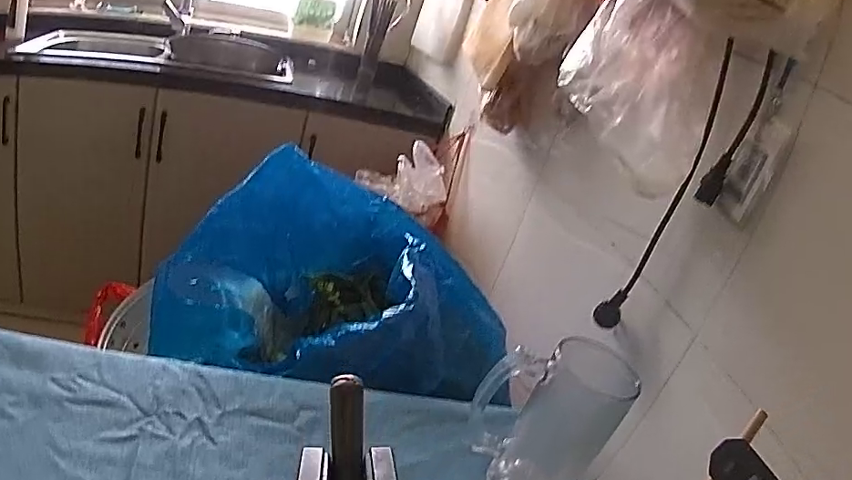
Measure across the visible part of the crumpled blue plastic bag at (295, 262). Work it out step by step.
True span ≈ 40.9 cm
Opposite edges: (179, 245), (481, 290)
Span in pixels = √((481 − 179)² + (290 − 245)²) = 305 px
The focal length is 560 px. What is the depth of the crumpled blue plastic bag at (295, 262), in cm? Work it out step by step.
Depth = focal length × true span ÷ span in pixels = 560 × 40.9 ÷ 305 = 75.1 cm
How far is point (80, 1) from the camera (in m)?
1.538
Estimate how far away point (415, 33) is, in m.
1.522
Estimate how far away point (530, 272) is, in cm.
87.9
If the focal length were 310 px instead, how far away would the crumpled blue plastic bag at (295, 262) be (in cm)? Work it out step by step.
Depth = focal length × true span ÷ span in pixels = 310 × 40.9 ÷ 305 = 41.6 cm
